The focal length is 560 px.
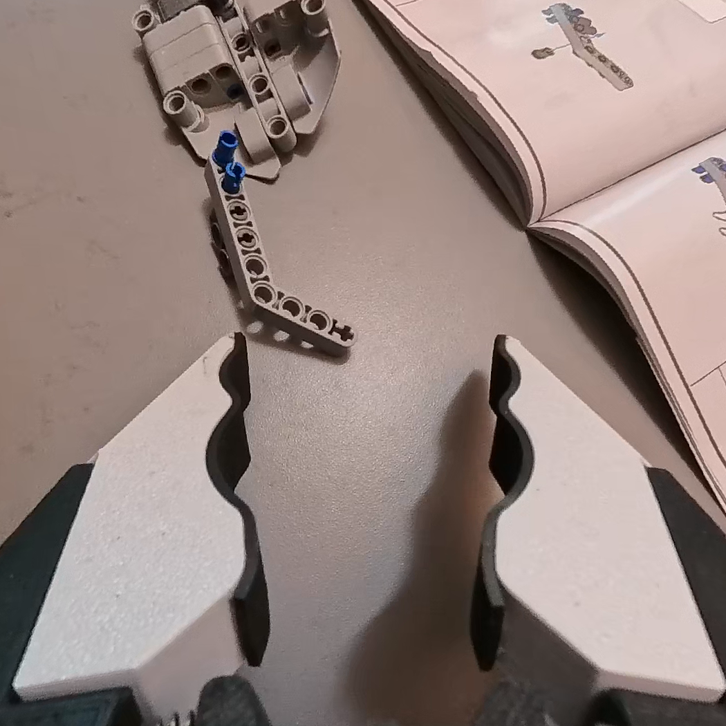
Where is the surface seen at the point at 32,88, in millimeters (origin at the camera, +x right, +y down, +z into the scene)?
(-99, -82, 174)

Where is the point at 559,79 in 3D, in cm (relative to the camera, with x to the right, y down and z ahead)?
(6.4, -9.1, 18.4)

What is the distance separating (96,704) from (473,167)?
17.7 centimetres

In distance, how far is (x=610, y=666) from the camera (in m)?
0.06

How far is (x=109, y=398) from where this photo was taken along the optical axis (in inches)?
5.74

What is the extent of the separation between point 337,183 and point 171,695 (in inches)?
5.86

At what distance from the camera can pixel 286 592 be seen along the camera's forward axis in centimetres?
13.5

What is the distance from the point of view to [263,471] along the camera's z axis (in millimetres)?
145

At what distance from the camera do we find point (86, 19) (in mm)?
185

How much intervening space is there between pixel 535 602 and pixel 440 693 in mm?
83

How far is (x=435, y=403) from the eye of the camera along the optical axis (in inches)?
6.20

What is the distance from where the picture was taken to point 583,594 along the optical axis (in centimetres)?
6.8

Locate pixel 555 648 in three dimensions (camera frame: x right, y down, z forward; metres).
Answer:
(0.023, 0.033, 0.063)

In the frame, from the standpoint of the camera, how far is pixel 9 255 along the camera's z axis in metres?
0.15

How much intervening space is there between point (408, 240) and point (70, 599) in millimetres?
136

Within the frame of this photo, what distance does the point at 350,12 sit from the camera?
202 millimetres
